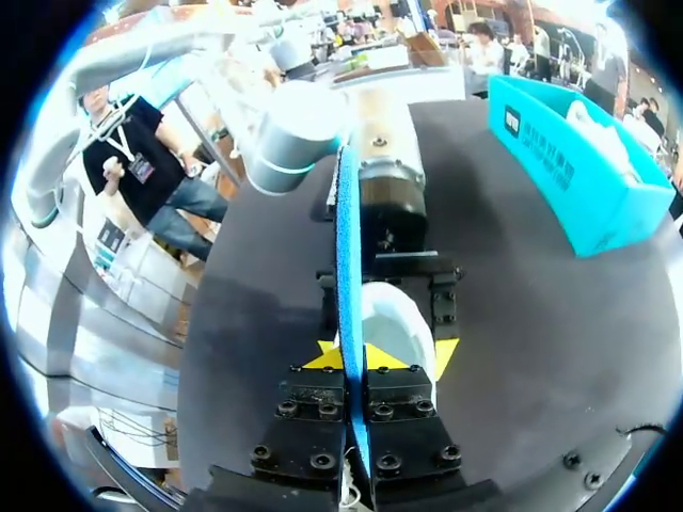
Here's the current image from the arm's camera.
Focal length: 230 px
How far are the insole @ [350, 267] and the spot at [528, 217] from each other?
Answer:
Roughly 31.5 centimeters in a straight line.
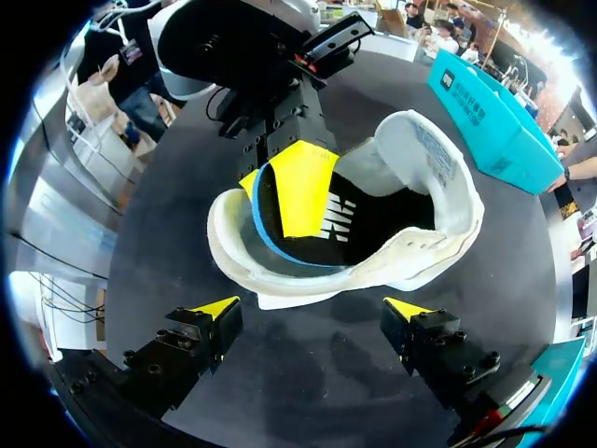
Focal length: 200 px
How far are the spot at [476, 247] and the spot at [285, 212] from each other?
Answer:
Roughly 28.0 centimeters in a straight line.
